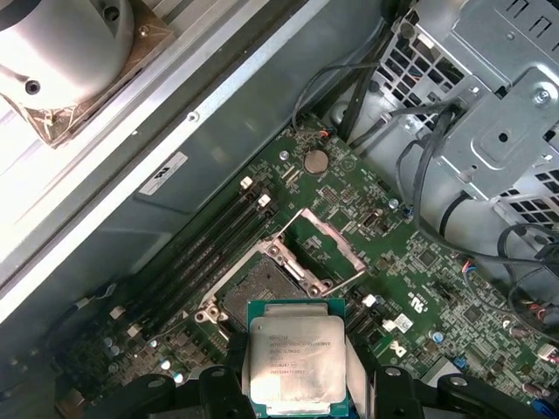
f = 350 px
The cpu cover at (x=332, y=235) and the green circuit board at (x=420, y=262) sit about 77 mm from each other.
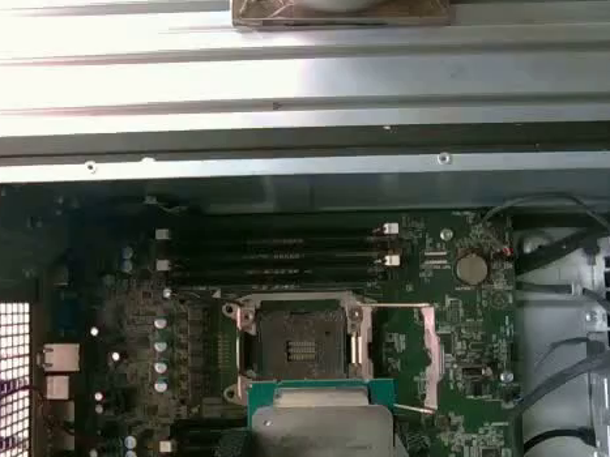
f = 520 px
The point at (x=264, y=336) and the point at (x=15, y=24) sit about 305 mm from each other.
